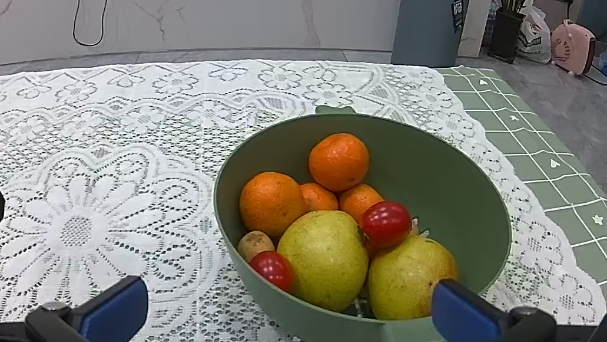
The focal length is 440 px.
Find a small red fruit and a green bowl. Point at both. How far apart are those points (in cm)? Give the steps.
Small red fruit: at (384, 222), depth: about 28.0 cm
Green bowl: at (420, 171), depth: about 35.2 cm
Gap across the image: about 5.7 cm
Depth gap = 35.2 - 28.0 = 7.2 cm
Distance = sqrt(gap across the image^2 + depth gap^2) = sqrt(5.7^2 + 7.2^2) = 9.2 cm
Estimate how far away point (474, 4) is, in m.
1.595
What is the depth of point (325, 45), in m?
1.683
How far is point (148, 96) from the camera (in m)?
0.531
